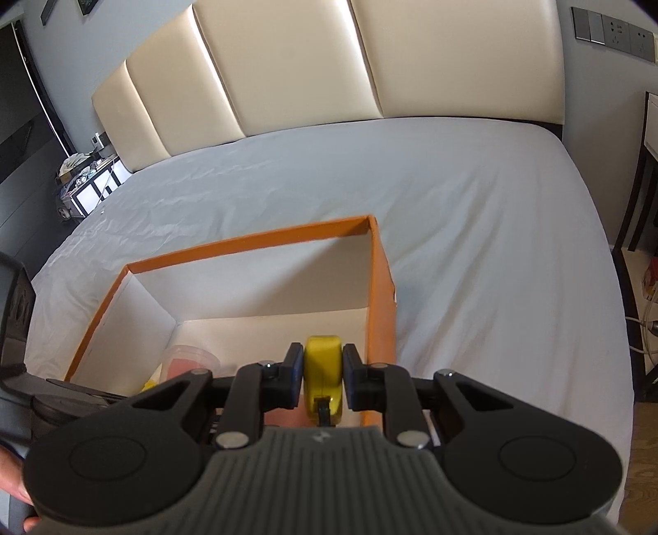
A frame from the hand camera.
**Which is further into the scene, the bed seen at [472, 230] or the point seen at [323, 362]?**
The bed.

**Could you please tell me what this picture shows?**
A black gripper holds a yellow object over a white box with orange edges, with a bed behind it.

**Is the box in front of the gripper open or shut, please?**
Open at the top

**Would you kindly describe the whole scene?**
This is a bedroom with a bed covered by a plain pale sheet and a padded cream headboard against a grey wall. In the foreground, a black gripper holds a yellow object at an open-topped white box with orange edges, which has a few things inside. Dark-framed furniture stands to the right of the bed, and there are switches and sockets on the wall above it.

